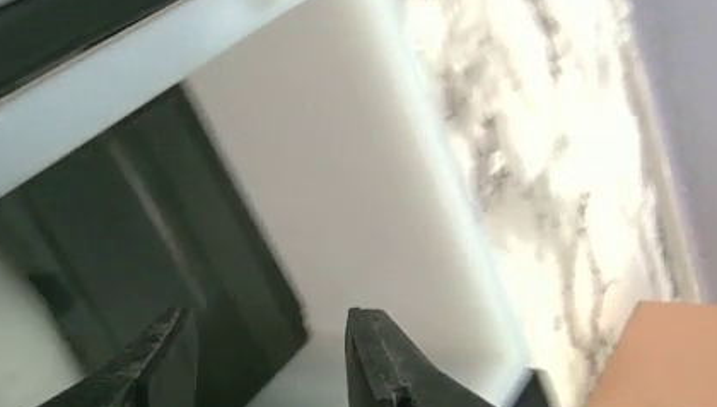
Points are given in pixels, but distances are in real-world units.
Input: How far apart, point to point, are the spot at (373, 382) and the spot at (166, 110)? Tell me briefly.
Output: My estimate is 11.2cm.
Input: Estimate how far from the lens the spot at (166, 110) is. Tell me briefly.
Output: Estimated at 19.3cm.
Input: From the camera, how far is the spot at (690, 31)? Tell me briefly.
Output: Close to 43.7cm.
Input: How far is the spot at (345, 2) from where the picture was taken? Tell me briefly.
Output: About 15.3cm.
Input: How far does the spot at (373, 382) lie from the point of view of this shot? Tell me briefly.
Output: 10.8cm from the camera.
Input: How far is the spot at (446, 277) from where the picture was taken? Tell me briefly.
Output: Close to 18.2cm.
